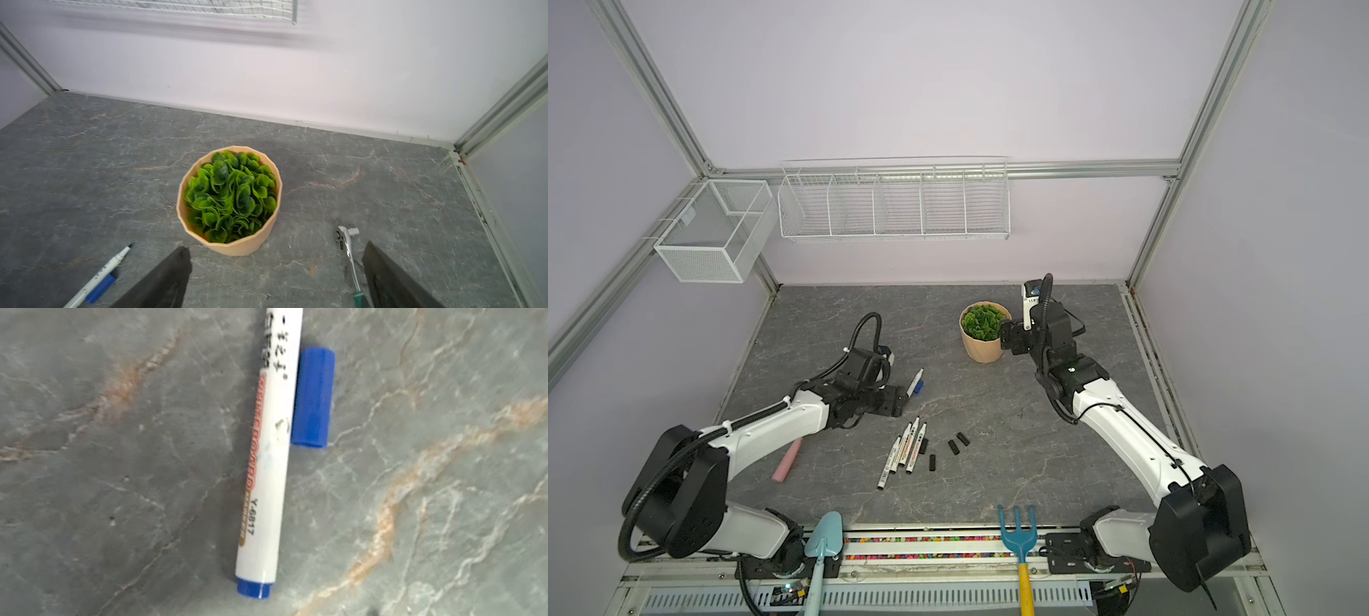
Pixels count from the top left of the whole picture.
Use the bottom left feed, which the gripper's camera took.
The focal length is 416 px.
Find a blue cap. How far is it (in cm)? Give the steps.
Location: (313, 398)
Edges: (308, 447), (319, 347)
Apparent span = √((319 - 308)² + (447 - 347)²) = 101 px
Real span ≈ 3.5 cm
Depth = focal length · real span / apparent span = 416 · 3.5 / 101 = 14.4 cm
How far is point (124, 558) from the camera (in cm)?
15.1
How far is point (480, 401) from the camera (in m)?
0.17
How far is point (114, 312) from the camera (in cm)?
15.9
